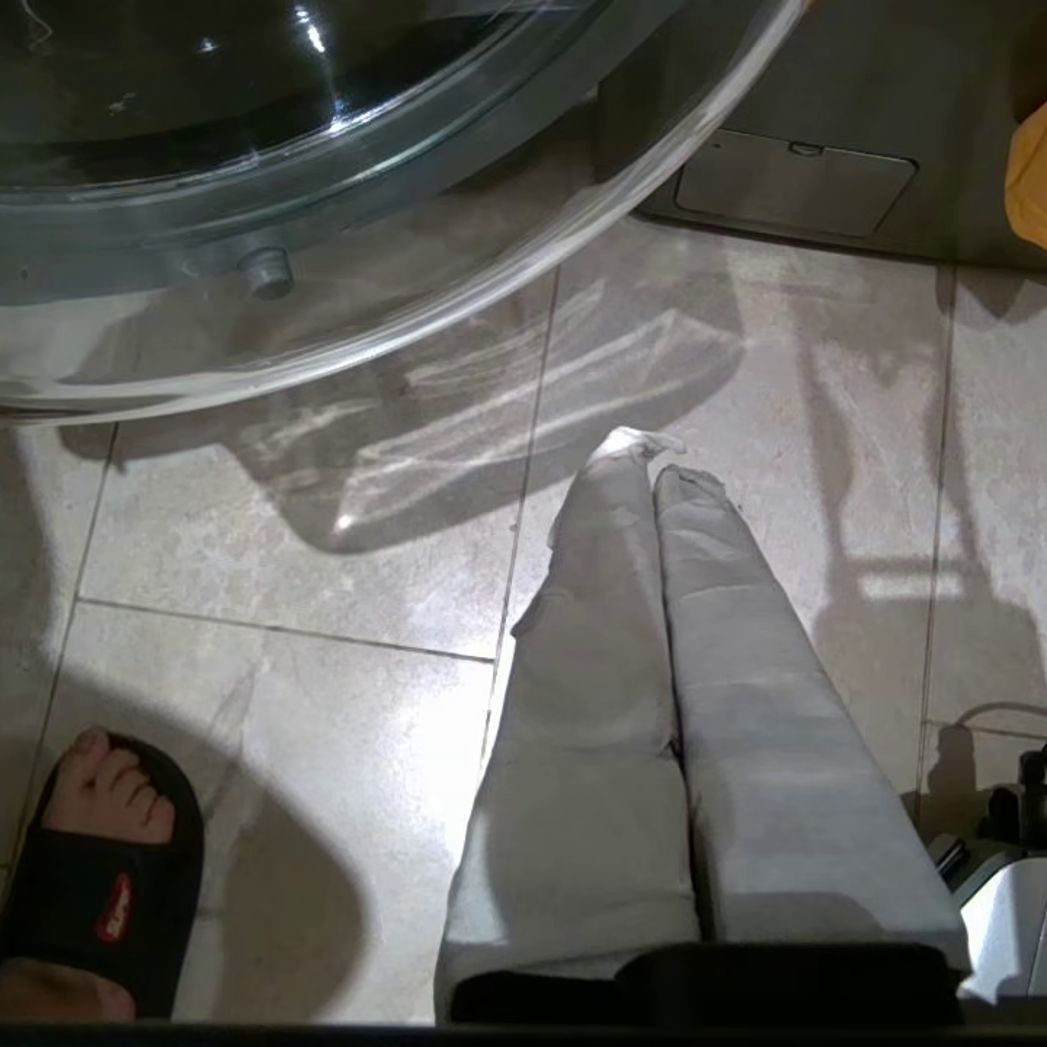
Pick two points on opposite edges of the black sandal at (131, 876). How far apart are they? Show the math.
Physical span ≈ 12.5 cm
Opposite edges: (23, 844), (197, 896)
Span in the image = √((197 − 23)² + (896 − 844)²) = 182 px
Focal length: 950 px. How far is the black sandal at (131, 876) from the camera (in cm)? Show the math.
Distance = focal length × physical span / span in the image = 950 × 12.5 / 182 = 65.2 cm
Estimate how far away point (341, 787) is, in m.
0.725
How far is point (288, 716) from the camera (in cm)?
73.5
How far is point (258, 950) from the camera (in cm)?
70.5
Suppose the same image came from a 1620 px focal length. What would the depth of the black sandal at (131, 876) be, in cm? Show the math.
Distance = focal length × physical span / span in the image = 1620 × 12.5 / 182 = 111.3 cm
